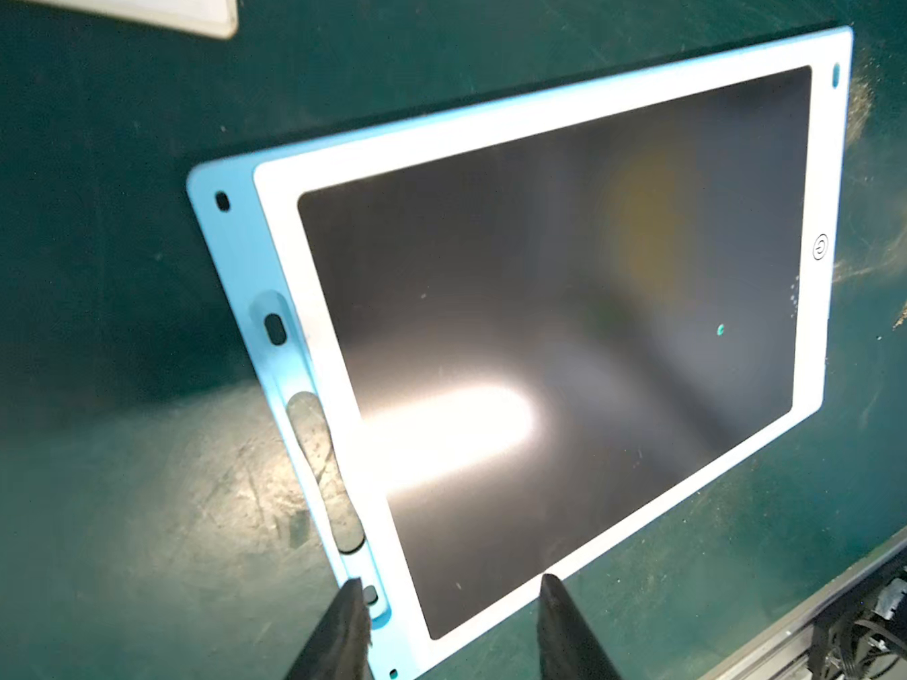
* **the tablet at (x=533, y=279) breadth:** 19.3 centimetres
